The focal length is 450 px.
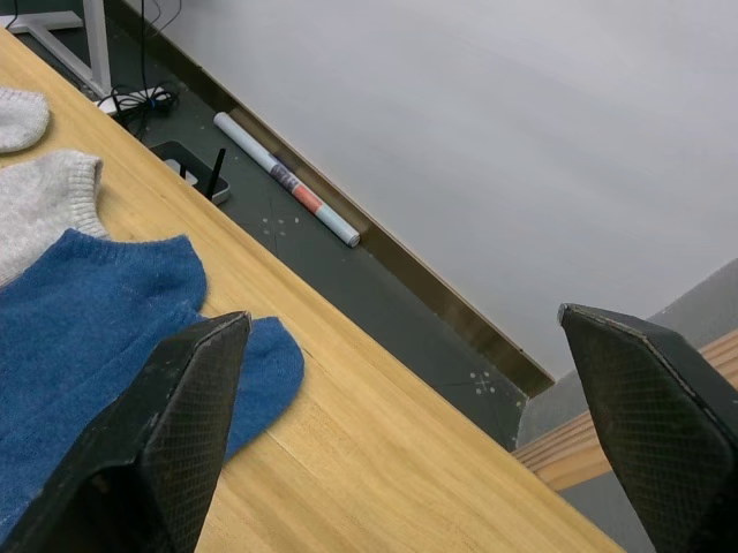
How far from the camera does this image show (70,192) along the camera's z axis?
304 mm

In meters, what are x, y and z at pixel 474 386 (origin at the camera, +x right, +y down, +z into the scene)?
(0.270, 0.290, 1.160)

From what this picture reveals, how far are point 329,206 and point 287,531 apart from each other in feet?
3.697

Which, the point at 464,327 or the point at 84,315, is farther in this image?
the point at 464,327

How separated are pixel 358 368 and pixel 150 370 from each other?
0.218m

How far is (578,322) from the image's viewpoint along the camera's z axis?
0.098 metres

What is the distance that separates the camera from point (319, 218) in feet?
4.218

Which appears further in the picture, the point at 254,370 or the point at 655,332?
the point at 254,370

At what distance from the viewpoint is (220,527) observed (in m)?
0.205

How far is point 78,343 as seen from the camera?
24.0 cm

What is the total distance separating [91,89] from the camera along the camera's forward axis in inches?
49.15

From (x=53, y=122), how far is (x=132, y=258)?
0.159 meters

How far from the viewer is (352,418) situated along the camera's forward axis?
261 mm

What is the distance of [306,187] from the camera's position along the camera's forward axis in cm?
129.3

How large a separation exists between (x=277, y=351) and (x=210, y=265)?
0.077 metres

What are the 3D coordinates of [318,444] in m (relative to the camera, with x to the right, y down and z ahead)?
(-0.027, 0.093, 0.245)

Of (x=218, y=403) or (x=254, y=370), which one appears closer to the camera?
(x=218, y=403)

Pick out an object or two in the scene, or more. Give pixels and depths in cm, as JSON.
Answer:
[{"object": "blue socks", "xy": [104, 335], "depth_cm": 24.8}]
